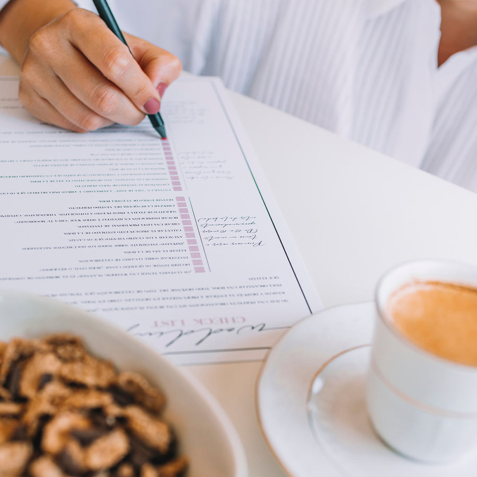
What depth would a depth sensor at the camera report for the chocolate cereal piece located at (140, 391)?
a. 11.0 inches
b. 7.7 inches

a

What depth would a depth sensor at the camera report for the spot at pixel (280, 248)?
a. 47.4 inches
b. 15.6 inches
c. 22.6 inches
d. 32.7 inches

b

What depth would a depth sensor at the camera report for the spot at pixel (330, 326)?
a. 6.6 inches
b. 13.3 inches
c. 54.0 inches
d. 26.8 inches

b

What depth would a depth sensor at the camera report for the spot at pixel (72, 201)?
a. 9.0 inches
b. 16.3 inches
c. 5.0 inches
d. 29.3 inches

b

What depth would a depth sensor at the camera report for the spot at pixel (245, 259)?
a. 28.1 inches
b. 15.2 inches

b

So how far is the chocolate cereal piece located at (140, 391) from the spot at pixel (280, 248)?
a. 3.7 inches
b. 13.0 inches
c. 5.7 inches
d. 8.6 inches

c

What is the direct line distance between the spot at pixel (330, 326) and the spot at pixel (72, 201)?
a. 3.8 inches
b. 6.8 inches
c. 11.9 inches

b

